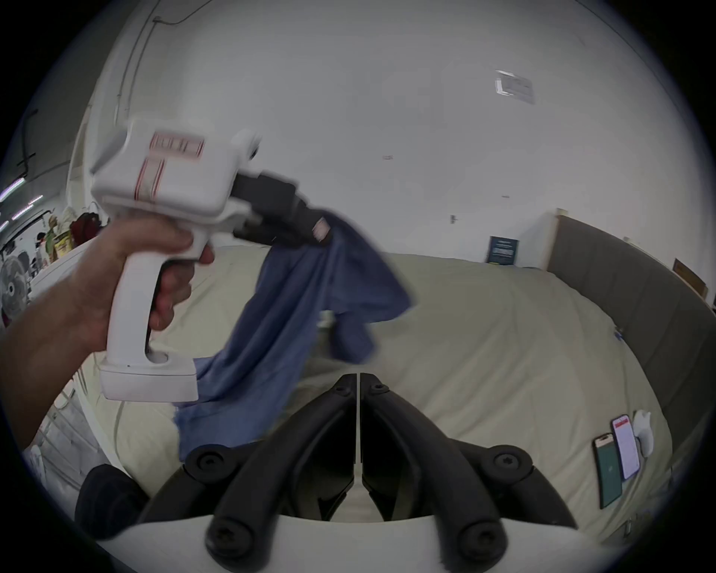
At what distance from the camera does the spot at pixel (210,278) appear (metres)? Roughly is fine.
0.75 metres

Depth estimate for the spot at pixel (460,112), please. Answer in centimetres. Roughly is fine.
71 centimetres

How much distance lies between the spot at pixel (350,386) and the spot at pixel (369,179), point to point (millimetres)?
1046 millimetres

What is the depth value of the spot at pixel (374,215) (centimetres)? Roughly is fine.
104 centimetres

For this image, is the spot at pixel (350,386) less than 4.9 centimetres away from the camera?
no

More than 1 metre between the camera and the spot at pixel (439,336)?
no

